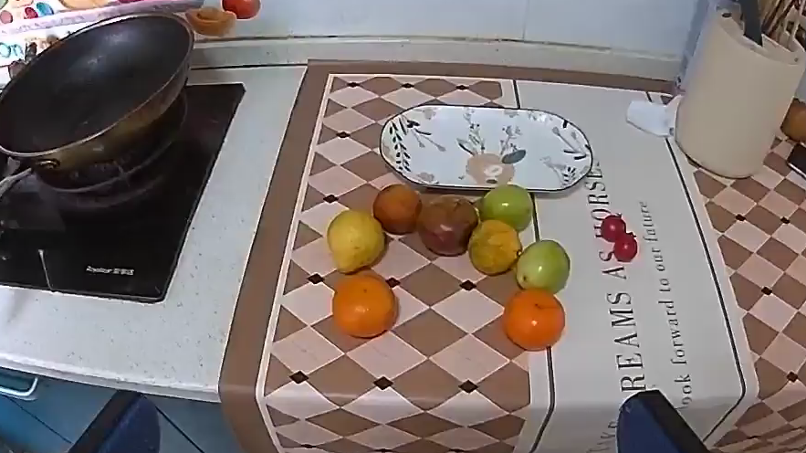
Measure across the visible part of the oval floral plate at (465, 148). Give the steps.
Real span ≈ 28.2 cm
Edge pixels: (379, 143), (591, 154)
Span in the image = √((591 − 379)² + (154 − 143)²) = 212 px
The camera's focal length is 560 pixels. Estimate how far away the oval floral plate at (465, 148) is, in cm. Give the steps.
Distance from the camera = focal length × real span ÷ span in the image = 560 × 28.2 ÷ 212 = 74.5 cm
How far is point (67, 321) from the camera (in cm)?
57.9
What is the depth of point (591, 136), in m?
0.755
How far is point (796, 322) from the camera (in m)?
0.543
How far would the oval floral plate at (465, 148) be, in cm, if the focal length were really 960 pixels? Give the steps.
Distance from the camera = focal length × real span ÷ span in the image = 960 × 28.2 ÷ 212 = 127.7 cm
